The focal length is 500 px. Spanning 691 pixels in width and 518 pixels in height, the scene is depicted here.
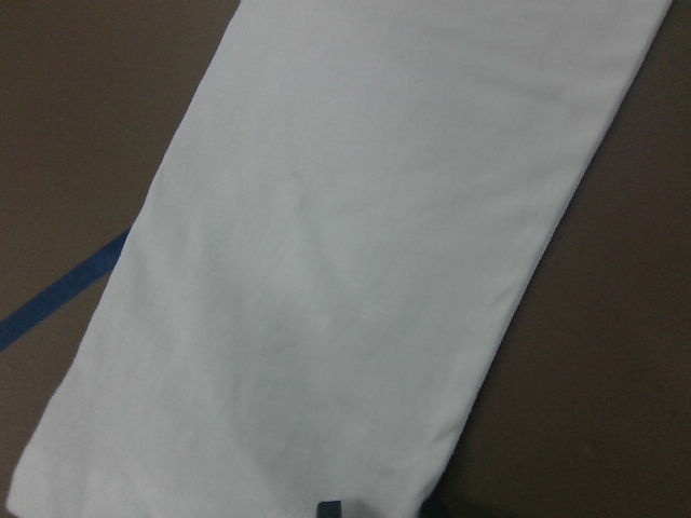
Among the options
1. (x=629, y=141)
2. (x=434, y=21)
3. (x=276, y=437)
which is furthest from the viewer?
(x=434, y=21)

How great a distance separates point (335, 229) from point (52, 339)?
0.355 feet

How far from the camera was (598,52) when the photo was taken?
0.20 m

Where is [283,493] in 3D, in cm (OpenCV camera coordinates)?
(-2.0, 7.3, 15.8)

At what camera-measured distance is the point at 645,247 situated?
0.583 ft

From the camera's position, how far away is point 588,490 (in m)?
0.15

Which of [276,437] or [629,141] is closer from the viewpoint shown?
[276,437]

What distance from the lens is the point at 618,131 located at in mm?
194

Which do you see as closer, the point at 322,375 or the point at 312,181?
the point at 322,375

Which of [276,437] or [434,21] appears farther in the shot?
[434,21]

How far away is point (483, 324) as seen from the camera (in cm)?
17.2

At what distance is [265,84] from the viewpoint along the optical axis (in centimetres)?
21.0

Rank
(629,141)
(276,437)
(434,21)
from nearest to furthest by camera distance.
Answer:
(276,437) < (629,141) < (434,21)

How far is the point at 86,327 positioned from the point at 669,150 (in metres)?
0.23

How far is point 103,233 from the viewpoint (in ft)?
0.63

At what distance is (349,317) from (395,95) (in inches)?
3.70

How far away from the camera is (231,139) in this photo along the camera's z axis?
0.661 ft

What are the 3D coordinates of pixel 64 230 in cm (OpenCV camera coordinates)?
(-10.8, -1.2, 19.2)

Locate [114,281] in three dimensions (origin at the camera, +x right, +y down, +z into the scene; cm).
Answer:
(-8.5, 0.7, 18.4)

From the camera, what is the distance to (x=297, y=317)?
0.18m

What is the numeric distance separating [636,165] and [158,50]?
0.661 feet

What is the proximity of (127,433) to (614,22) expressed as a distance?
0.25 meters

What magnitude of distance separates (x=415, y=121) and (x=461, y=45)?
1.66 inches
